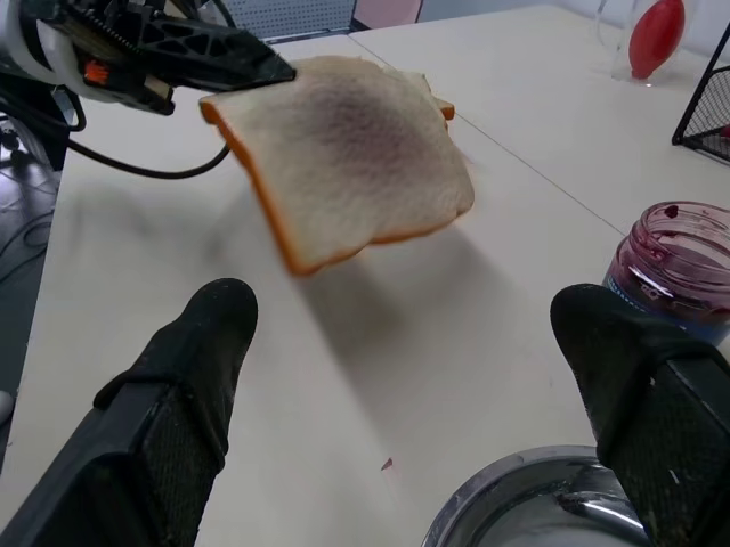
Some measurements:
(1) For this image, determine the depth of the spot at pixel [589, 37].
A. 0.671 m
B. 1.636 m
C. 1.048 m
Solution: A
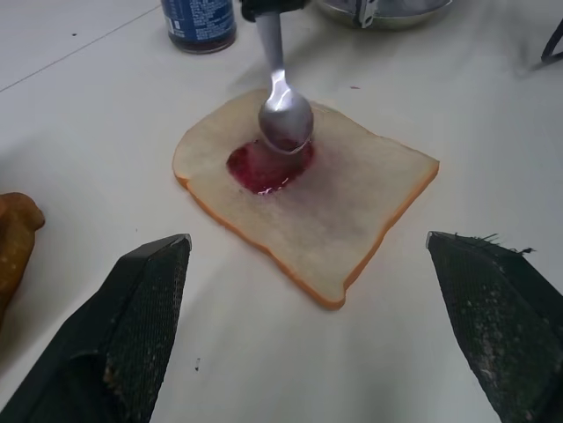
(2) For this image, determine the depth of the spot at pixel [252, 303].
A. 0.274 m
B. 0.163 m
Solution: B
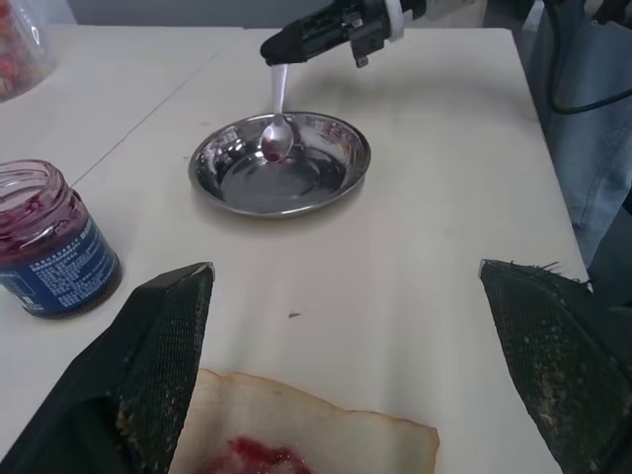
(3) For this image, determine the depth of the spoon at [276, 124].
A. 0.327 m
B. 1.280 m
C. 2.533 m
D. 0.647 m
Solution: A
